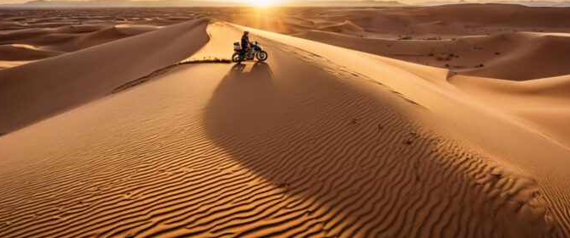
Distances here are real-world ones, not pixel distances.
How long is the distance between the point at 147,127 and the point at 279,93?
2.61 m

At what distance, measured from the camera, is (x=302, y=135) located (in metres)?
5.07

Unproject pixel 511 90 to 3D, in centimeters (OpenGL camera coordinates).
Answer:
(904, 115, -1290)

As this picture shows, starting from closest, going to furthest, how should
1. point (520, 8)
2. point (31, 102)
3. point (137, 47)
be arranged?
point (31, 102) < point (137, 47) < point (520, 8)

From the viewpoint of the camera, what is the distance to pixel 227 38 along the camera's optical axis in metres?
17.3

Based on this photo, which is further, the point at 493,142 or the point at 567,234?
the point at 493,142

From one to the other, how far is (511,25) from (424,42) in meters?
31.9

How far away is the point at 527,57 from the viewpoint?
1911 centimetres

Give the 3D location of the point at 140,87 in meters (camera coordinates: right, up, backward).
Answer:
(-3.69, 0.80, -8.56)

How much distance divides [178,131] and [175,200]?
200 centimetres

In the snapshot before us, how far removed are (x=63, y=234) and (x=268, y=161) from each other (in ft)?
7.49

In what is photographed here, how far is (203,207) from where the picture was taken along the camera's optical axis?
11.1ft

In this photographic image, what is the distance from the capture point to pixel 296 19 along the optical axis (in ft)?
182

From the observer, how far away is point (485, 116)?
25.2 ft

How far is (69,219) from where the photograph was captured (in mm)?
3303

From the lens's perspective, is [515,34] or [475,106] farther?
[515,34]

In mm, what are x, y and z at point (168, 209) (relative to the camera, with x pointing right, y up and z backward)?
(-1173, -915, -3364)

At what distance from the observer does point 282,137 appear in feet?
16.4

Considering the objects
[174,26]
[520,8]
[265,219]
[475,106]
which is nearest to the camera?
[265,219]

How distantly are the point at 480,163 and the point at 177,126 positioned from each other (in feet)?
15.2

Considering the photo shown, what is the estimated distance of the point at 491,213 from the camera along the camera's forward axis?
3414 millimetres

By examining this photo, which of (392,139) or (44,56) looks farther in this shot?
(44,56)

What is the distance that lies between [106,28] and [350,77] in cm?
3140
